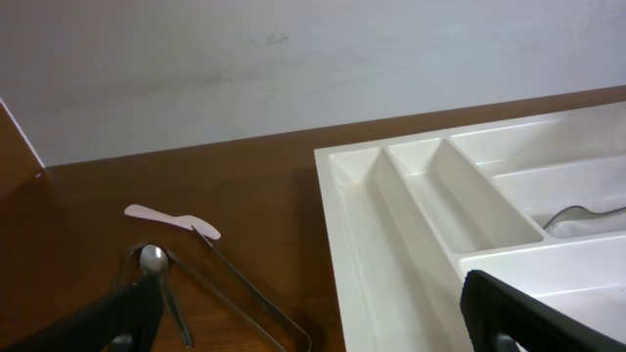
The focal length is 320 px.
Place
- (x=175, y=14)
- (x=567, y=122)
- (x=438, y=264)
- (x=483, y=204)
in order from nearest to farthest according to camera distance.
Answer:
(x=438, y=264)
(x=483, y=204)
(x=567, y=122)
(x=175, y=14)

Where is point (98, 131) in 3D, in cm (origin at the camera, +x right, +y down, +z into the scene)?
(-42.1, -8.8, 61.3)

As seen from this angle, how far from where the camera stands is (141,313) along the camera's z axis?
8.4 cm

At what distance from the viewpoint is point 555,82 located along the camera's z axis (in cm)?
59.3

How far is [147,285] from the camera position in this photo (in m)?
0.09

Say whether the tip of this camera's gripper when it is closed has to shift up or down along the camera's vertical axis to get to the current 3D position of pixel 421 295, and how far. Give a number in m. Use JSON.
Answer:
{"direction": "down", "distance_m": 0.072}

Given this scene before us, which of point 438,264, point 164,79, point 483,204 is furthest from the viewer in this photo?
point 164,79

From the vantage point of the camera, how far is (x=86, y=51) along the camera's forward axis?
54.4 cm

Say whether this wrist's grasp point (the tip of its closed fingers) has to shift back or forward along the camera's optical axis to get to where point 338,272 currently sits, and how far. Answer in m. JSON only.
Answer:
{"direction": "forward", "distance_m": 0.158}

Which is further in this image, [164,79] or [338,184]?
[164,79]

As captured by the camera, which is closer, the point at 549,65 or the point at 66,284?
the point at 66,284

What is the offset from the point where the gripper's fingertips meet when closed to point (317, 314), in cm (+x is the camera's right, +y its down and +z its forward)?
(0.4, 8.9, 18.6)

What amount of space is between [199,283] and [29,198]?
0.43 m

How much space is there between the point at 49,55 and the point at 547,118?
0.79 metres

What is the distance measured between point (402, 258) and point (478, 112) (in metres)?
0.39

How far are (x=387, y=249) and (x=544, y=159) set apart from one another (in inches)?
10.81

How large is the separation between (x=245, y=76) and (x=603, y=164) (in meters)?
0.52

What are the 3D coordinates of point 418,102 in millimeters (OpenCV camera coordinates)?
(199, -143, 607)

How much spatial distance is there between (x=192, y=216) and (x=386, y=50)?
42.4 centimetres

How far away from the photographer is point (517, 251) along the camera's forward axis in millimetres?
247

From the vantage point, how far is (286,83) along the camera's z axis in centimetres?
58.1

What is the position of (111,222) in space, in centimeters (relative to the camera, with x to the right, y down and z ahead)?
(-28.7, 6.5, 44.7)

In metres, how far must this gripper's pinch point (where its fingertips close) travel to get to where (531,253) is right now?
0.23

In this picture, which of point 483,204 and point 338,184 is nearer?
point 483,204

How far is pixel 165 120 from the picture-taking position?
1.989ft

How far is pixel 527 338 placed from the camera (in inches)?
2.65

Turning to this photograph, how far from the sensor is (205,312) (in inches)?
11.78
